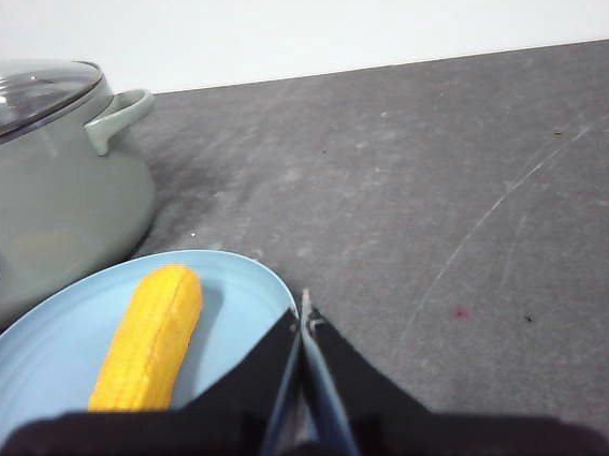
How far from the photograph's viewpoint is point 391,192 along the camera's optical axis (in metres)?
0.423

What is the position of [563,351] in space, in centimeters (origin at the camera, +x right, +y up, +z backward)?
(13.5, -6.5, -25.6)

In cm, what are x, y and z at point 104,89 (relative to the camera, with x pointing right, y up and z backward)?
(-15.1, 10.5, -36.8)

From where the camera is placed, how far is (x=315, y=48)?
0.752 m

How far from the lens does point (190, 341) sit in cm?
30.7

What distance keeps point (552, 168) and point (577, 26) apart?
371mm

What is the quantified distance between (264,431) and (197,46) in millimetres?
806

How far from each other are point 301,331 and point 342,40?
699mm

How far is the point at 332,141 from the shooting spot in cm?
54.3

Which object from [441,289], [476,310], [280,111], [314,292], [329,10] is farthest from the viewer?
[329,10]

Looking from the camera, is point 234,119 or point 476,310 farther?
point 234,119

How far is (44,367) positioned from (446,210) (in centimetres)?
30.5

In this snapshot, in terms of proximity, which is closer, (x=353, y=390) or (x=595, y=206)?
(x=353, y=390)

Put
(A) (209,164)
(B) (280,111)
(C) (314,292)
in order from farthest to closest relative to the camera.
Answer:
1. (B) (280,111)
2. (A) (209,164)
3. (C) (314,292)

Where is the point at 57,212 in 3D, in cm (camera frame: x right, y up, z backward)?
(-16.7, 1.0, -32.8)

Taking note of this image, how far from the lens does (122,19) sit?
2.591 feet

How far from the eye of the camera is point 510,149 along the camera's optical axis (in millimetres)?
445

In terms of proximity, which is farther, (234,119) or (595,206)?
(234,119)

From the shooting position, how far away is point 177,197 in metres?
0.492

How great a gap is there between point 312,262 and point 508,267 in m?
0.134

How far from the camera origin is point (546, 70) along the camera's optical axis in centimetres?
59.6

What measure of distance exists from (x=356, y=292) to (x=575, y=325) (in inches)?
5.01

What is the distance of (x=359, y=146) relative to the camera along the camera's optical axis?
0.515 meters
